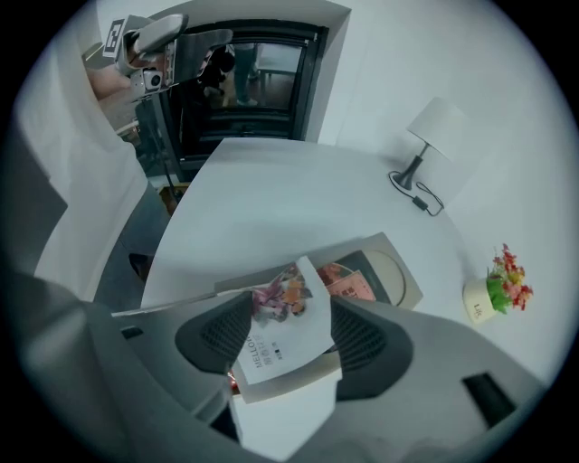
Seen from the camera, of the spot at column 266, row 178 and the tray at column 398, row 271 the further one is the spot at column 266, row 178.
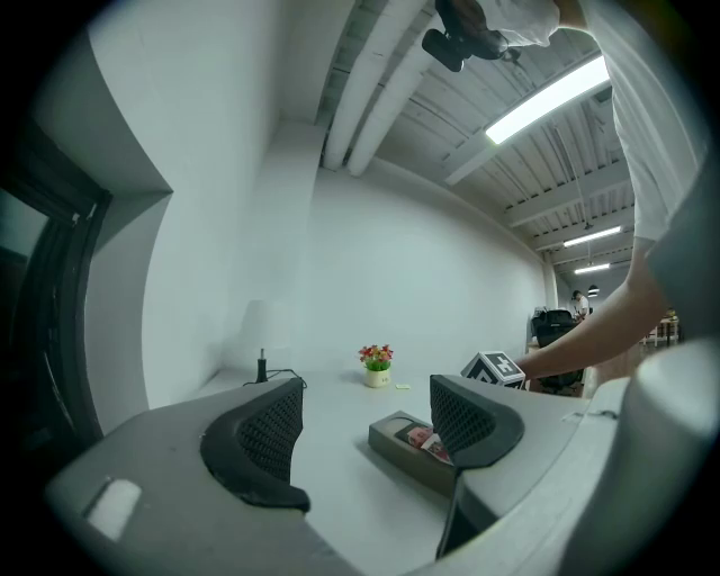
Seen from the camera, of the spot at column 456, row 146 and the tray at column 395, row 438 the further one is the spot at column 456, row 146.
